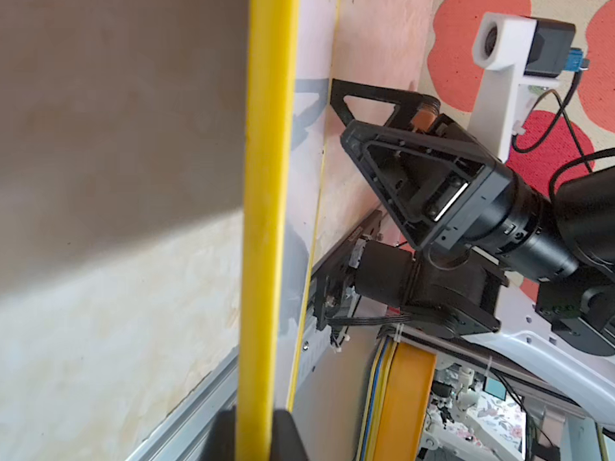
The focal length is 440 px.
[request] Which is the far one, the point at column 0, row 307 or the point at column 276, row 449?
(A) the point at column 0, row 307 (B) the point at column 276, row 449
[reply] A
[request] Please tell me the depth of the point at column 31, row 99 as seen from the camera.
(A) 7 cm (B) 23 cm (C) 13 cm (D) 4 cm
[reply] C
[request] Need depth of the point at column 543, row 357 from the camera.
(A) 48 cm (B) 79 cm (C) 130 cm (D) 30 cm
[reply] A
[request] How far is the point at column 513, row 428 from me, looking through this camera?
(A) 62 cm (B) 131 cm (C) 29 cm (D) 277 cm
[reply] B
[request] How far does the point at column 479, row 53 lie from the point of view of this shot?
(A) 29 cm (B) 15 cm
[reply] A
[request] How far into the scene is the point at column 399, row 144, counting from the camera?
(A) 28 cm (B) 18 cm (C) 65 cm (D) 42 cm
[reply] A
